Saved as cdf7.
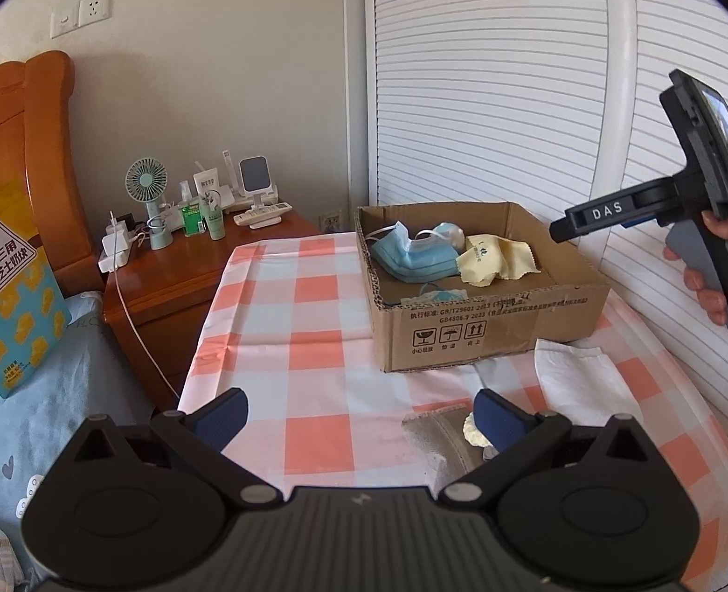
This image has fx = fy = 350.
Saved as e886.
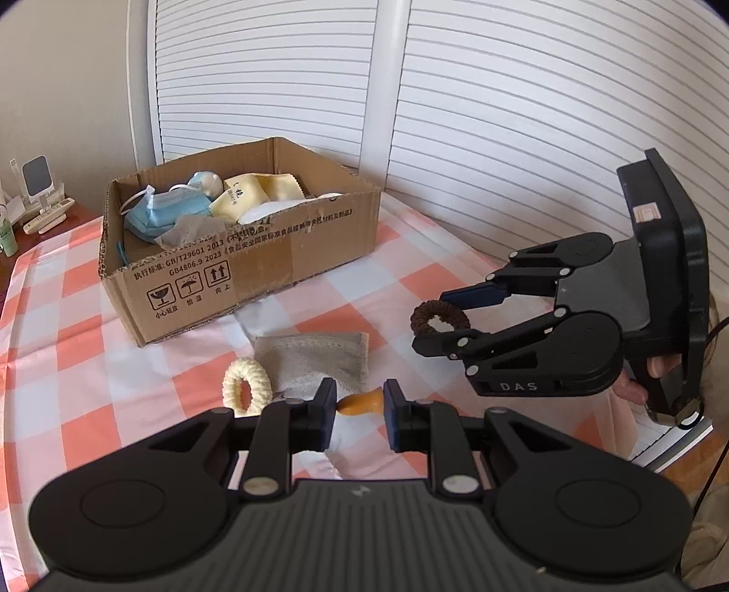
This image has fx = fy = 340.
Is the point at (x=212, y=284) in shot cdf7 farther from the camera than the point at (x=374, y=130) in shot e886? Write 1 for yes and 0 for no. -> 1
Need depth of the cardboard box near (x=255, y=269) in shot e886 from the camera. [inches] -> Roughly 10.7 inches.
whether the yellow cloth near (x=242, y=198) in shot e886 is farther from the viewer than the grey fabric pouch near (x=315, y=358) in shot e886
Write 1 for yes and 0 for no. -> 1
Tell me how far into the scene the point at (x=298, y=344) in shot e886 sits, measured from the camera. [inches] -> Roughly 9.3 inches.
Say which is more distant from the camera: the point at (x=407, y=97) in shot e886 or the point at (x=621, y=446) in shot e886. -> The point at (x=407, y=97) in shot e886.
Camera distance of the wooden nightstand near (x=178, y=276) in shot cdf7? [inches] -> Roughly 23.6 inches.
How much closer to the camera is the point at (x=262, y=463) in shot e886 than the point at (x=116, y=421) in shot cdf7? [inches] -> 15.0 inches.
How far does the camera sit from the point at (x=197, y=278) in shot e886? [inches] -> Roughly 9.4 inches.
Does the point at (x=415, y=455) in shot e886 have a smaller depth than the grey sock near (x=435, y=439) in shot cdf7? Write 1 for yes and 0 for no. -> 1
